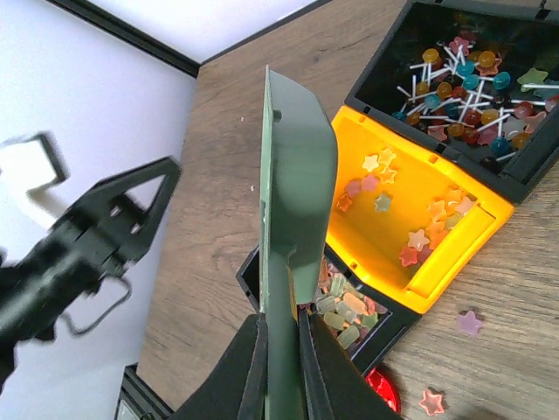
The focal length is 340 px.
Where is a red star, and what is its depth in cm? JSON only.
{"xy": [431, 402], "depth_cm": 31.0}
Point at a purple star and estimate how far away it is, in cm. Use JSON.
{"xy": [468, 324], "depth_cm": 29.9}
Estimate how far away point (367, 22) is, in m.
0.460
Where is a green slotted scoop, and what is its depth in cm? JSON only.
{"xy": [300, 149], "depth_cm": 10.5}
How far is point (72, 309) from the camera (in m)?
0.689
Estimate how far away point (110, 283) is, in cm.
73.8
